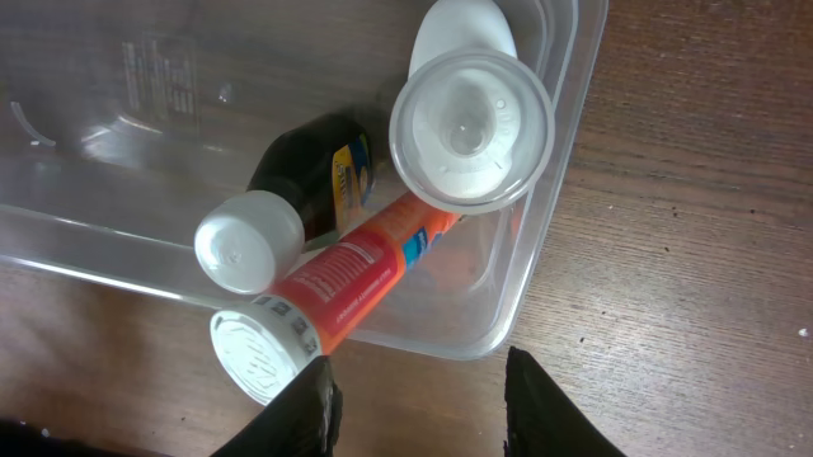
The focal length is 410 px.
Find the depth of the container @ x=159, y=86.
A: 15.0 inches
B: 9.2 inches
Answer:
B
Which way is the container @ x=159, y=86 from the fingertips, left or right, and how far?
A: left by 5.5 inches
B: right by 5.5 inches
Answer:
A
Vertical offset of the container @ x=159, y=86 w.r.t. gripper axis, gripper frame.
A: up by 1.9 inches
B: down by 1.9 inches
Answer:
A
